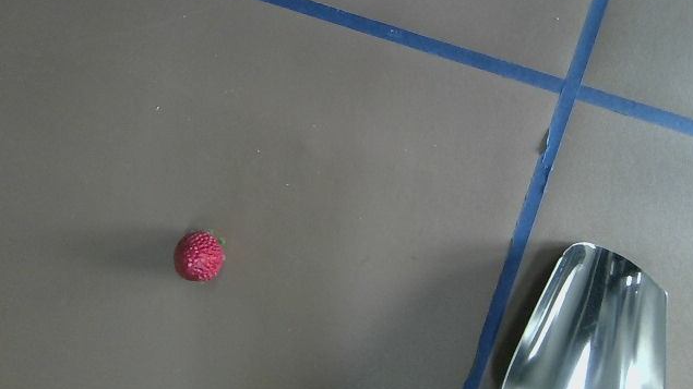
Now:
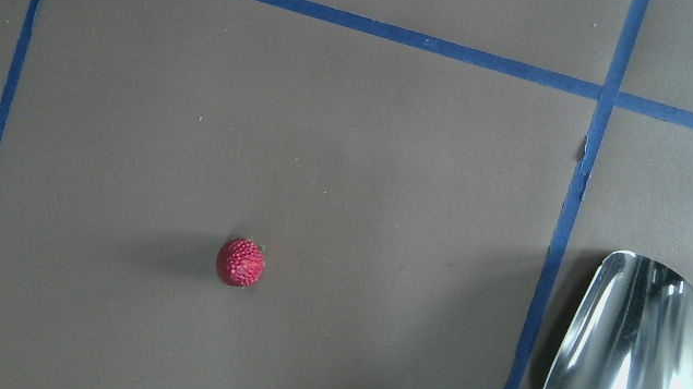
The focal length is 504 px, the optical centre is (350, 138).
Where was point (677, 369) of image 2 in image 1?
[634, 359]
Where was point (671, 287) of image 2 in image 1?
[629, 278]
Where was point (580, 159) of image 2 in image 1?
[542, 152]
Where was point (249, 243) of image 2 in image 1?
[208, 236]
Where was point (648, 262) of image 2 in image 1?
[607, 253]
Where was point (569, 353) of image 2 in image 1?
[529, 344]
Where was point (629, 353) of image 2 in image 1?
[588, 343]
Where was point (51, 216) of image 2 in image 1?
out of view
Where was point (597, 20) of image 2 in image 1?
[560, 13]
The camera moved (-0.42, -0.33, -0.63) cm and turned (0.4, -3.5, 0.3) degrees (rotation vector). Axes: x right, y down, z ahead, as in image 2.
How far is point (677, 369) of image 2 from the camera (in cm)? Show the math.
In image 1: (634, 359)
Lens distortion: small
With the camera's turn undone = (634, 359) rotated by (-0.4, 3.5, -0.3) degrees = (678, 370)
Disparity in x = 678 − 677 = 1 px, too small to triangulate
Estimated depth ≈ 30.9 cm
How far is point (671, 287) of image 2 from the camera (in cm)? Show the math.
In image 1: (629, 278)
Lens distortion: small
With the camera's turn undone = (629, 278) rotated by (-0.4, 3.5, -0.3) degrees = (672, 285)
Disparity in y = 285 − 287 = -2 px, too small to triangulate
Estimated depth ≈ 31.4 cm
